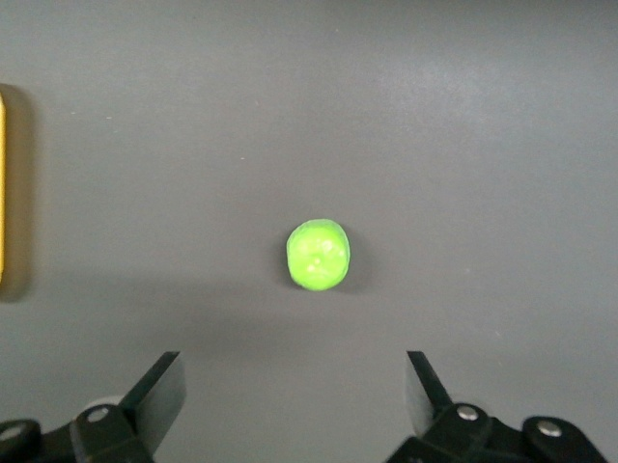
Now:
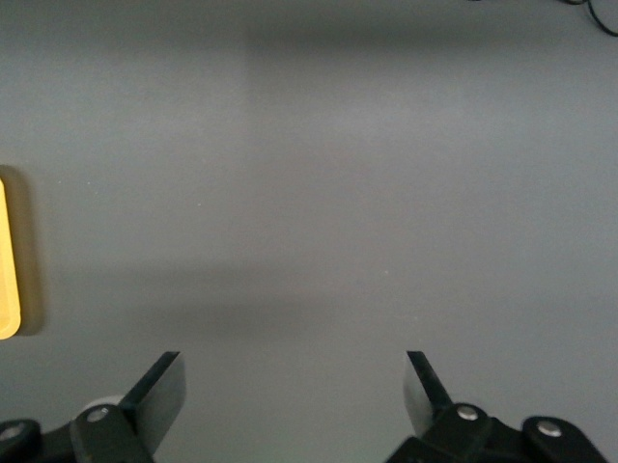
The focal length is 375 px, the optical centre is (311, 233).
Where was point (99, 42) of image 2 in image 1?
out of view
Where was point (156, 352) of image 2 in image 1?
[163, 342]
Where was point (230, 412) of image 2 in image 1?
[245, 430]
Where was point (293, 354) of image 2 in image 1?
[335, 364]
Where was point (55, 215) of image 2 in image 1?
[62, 154]
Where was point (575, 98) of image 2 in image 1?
out of view
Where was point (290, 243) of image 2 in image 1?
[350, 220]
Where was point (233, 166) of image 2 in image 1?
[291, 115]
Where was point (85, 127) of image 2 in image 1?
[114, 48]
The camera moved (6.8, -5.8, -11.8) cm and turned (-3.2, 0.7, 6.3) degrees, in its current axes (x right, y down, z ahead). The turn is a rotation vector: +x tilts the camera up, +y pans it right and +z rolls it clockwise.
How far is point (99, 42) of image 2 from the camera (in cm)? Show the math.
In image 1: out of view, so can't triangulate
Depth ≈ 50.8 cm
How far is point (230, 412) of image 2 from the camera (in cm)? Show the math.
In image 1: (245, 430)
Lens distortion: small
With the camera's turn undone = (245, 430) rotated by (3.2, -0.7, -6.3) degrees = (263, 410)
Shift in x = 263 − 230 = 33 px
Pixels from centre = 263 − 311 = -48 px
Depth = (focal length × move right − pixels from centre × move ahead) / shift = (375 × 6.8 − (-48) × (-11.8)) / 33 = (2550 − 566.4) / 33 = 1983.6 / 33 = 60.1 cm
